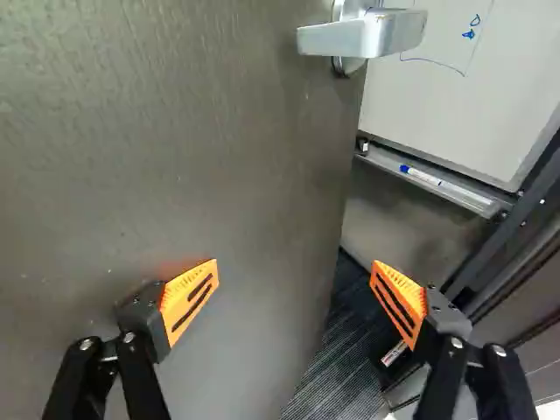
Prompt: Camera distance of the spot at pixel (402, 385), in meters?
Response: 0.622 meters

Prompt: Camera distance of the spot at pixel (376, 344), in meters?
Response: 0.890 meters

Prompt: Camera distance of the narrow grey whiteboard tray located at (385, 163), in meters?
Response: 0.677 meters

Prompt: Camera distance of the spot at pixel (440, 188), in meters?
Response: 0.550 meters

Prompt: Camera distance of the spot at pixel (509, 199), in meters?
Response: 0.472 meters

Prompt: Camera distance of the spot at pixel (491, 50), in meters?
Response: 0.398 meters

